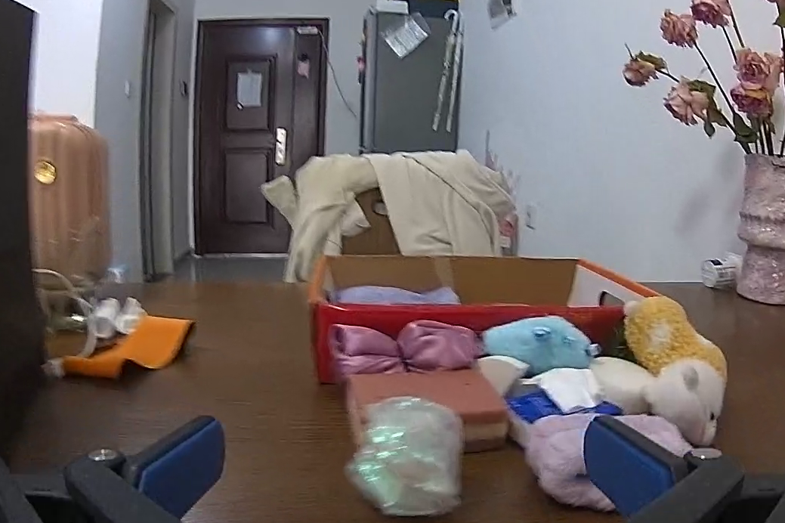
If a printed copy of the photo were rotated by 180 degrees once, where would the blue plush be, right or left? left
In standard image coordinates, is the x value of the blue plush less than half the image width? no
